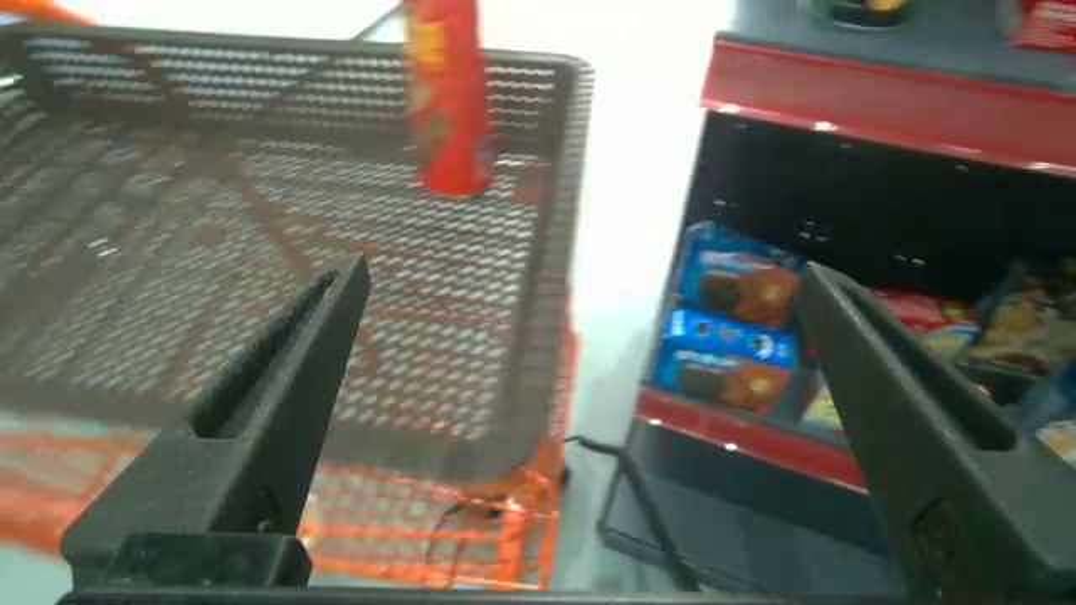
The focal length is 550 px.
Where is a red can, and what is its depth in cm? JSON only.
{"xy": [448, 101], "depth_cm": 36.4}
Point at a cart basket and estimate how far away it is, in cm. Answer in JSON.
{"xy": [168, 202], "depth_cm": 43.6}
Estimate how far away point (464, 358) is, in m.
0.337
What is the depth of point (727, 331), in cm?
56.7
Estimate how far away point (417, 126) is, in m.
0.387
